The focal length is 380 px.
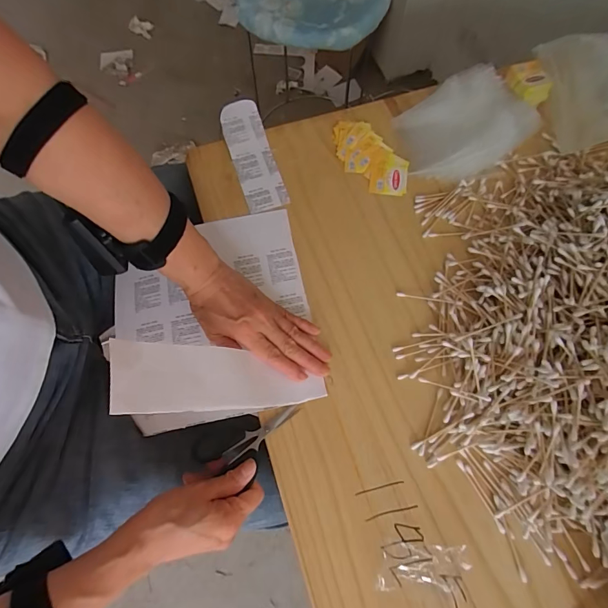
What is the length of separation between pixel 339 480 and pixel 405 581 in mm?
101

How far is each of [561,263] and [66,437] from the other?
1.754 feet

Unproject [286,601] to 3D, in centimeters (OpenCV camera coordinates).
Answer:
(-3.5, 58.1, 74.6)

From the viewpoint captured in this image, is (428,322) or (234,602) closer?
(428,322)

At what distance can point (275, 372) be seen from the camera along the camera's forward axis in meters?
0.390

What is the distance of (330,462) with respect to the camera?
38.4 centimetres

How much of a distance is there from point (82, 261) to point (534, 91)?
1.960 ft

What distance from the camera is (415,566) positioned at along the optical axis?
0.347 metres

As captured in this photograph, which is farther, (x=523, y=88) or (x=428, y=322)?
(x=523, y=88)

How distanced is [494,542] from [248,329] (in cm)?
30.4

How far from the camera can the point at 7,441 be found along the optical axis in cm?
31.9

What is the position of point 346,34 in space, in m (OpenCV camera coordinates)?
(0.077, -0.482, 0.685)

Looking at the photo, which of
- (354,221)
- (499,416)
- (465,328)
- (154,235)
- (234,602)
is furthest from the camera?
(234,602)

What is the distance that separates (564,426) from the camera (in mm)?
348

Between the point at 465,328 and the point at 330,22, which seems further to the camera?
the point at 330,22

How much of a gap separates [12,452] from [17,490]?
3.7 cm

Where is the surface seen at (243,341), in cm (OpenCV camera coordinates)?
(-6.1, 3.8, 38.8)

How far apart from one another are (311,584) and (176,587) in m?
0.564

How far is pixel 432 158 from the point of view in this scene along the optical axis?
48.1 cm

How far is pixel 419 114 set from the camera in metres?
0.499

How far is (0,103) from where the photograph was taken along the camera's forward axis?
220 millimetres

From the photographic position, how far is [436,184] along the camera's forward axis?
0.481 meters

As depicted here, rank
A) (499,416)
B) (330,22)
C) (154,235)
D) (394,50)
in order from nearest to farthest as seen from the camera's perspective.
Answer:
(154,235) < (499,416) < (330,22) < (394,50)
